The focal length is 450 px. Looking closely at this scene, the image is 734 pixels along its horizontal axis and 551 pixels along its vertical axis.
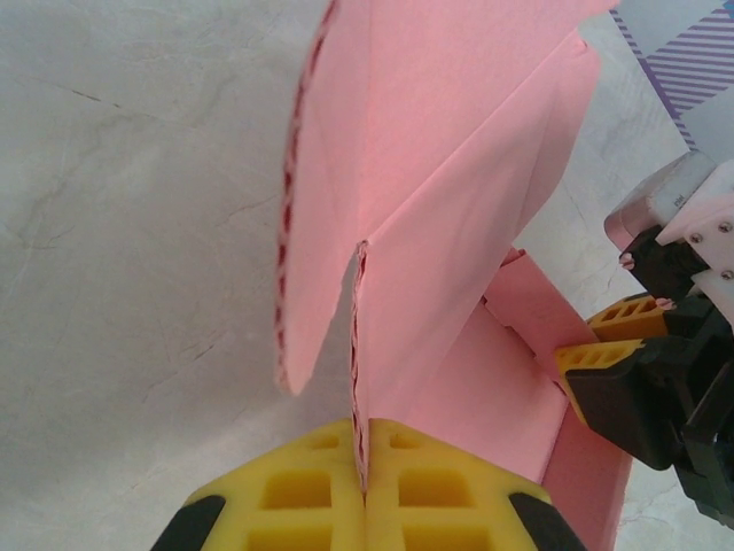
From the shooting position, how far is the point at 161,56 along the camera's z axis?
0.205 meters

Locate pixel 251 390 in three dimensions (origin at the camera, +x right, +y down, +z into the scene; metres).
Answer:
(-0.043, 0.045, 0.178)

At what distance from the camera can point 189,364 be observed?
0.556ft

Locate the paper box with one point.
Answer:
[435,173]

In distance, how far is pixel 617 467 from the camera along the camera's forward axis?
0.221 metres

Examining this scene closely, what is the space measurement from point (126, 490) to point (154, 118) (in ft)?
0.483

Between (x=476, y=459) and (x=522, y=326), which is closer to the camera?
(x=476, y=459)

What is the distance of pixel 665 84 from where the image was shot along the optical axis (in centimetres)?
58.0

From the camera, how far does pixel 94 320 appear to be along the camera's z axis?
0.519 ft

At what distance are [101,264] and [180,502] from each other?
0.089 meters

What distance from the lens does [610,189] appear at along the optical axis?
1.273ft

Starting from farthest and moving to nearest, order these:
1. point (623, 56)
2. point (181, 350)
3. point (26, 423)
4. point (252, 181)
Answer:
point (623, 56)
point (252, 181)
point (181, 350)
point (26, 423)

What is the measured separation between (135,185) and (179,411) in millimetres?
91

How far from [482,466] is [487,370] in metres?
0.178

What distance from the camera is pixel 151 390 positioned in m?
0.160

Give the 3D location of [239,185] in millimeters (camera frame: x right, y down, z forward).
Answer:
(-55, -42, 205)

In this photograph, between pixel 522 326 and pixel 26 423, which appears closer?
pixel 26 423

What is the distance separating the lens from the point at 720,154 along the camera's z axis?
56.3 centimetres
